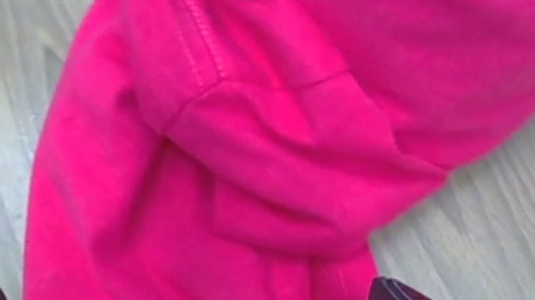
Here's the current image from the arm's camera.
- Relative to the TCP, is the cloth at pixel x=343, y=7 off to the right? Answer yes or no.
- Yes
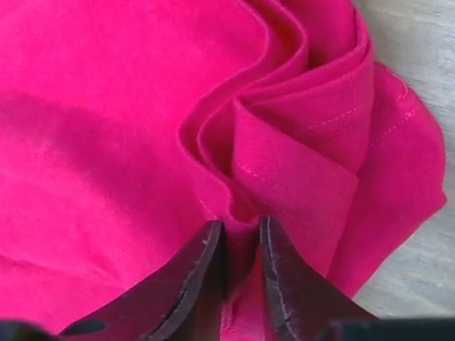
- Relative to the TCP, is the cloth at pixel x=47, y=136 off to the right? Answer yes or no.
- No
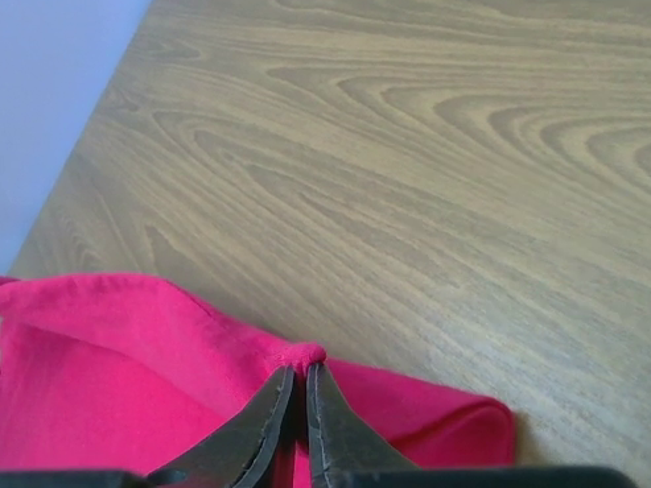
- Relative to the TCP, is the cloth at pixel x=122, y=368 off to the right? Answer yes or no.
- No
